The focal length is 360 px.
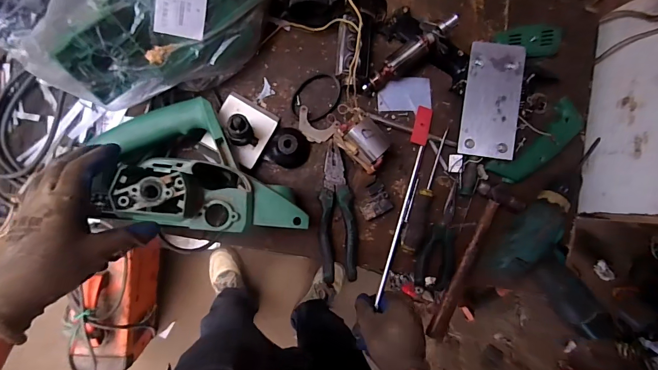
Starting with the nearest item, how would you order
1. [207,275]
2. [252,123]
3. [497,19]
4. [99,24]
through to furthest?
[99,24] < [252,123] < [497,19] < [207,275]

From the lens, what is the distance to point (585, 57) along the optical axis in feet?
1.954

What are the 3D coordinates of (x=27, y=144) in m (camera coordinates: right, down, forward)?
(-0.394, -0.053, 0.475)

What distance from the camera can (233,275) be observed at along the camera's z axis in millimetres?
1227

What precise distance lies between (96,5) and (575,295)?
68.6cm

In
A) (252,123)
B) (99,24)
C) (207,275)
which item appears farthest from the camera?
(207,275)

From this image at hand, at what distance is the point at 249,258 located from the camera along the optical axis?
4.181 feet

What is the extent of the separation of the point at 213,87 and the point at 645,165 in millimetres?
620

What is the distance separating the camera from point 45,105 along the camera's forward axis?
18.93 inches

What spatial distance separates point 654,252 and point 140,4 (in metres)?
1.991

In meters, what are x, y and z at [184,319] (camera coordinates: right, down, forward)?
(-0.511, 0.474, 1.288)

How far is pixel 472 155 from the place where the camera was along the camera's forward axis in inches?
20.71

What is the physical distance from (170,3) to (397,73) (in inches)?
11.55

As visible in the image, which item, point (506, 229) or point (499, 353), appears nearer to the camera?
point (506, 229)

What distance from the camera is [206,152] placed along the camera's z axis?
49.7 cm

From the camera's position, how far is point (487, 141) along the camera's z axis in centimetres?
52.2

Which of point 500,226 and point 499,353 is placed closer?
point 500,226

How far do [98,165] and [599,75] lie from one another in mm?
764

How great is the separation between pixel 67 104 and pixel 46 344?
112.3cm

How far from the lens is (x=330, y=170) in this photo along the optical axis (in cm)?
50.7

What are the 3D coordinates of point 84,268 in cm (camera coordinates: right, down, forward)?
(-21.8, 7.4, 32.4)

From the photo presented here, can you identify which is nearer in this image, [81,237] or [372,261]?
[81,237]

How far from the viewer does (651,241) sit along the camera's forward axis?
4.983ft
